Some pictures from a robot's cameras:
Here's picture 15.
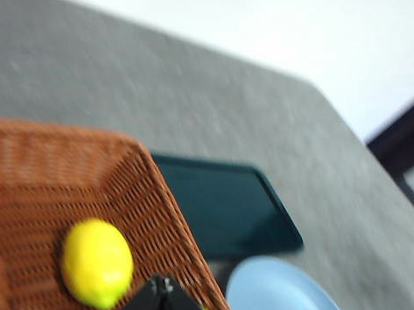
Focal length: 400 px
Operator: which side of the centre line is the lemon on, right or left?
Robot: Left.
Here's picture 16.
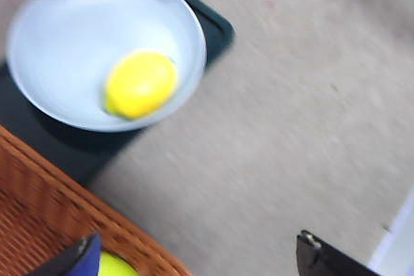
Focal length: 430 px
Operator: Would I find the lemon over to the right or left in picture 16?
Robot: Left.
